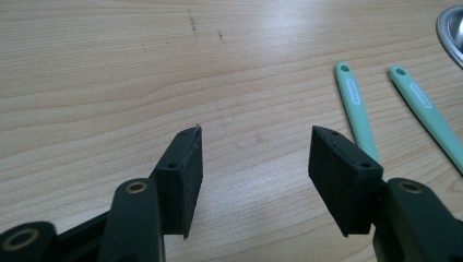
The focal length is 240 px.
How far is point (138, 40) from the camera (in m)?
0.186
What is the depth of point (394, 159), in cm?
16.3
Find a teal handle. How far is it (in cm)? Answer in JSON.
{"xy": [351, 95], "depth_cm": 17.6}
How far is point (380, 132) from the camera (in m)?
0.172
